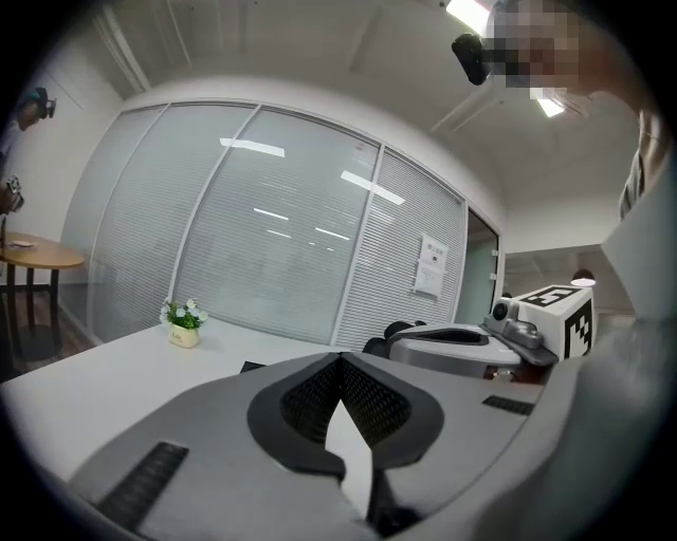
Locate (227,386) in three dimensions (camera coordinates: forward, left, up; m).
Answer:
(0.052, 0.048, -0.051)

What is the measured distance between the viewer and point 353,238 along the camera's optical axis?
1.110 meters

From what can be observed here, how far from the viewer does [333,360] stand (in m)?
0.096

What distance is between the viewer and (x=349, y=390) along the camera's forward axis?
0.088 meters

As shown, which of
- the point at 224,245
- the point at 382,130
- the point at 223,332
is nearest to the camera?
the point at 223,332

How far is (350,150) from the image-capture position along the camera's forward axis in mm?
1137

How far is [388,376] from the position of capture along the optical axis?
2.73 inches

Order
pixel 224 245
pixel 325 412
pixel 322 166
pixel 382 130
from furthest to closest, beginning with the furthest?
pixel 382 130 → pixel 322 166 → pixel 224 245 → pixel 325 412

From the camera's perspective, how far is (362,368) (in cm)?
8.3

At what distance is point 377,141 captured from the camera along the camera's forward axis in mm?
1171

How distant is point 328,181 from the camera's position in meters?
1.077

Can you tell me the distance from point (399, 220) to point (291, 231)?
84.0 cm

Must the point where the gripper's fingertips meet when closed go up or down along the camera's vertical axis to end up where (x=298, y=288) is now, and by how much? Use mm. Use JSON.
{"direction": "down", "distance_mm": 65}

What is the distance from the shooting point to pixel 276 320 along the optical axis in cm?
95.4

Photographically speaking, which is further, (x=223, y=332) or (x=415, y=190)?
(x=415, y=190)

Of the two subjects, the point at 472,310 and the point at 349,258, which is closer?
the point at 349,258

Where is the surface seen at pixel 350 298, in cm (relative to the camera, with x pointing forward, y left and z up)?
(108.5, -8.1, -19.3)

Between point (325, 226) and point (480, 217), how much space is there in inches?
75.35

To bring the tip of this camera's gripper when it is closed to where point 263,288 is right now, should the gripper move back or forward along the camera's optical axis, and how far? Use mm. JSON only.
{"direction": "forward", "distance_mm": 834}

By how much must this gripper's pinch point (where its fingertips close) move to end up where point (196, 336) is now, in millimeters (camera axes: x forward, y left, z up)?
(384, 588, -216)

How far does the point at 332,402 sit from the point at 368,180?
1365mm

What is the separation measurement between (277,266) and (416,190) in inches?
52.59

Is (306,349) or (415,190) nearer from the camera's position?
(306,349)

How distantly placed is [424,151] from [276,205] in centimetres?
158.8

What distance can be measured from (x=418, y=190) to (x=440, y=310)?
3.678ft

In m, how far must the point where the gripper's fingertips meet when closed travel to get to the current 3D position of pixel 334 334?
0.987

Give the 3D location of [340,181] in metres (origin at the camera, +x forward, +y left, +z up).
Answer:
(1.099, -0.009, 0.668)
